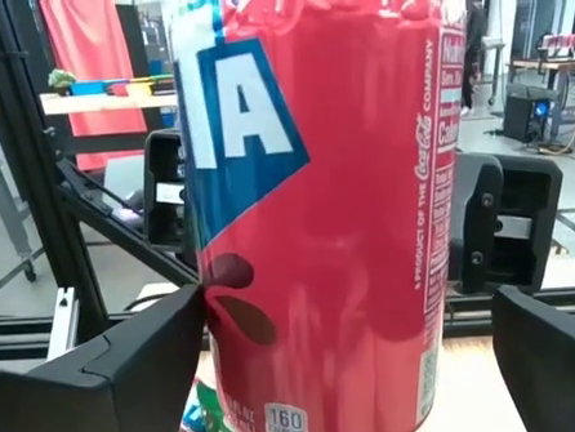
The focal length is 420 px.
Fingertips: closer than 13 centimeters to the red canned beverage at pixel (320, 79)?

yes

